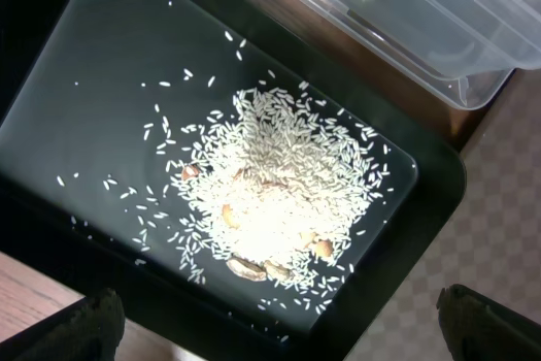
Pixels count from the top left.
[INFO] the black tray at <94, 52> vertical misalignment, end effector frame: up: 5.6 cm
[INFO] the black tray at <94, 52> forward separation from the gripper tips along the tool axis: 14.8 cm
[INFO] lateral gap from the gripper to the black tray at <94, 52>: left: 11.3 cm
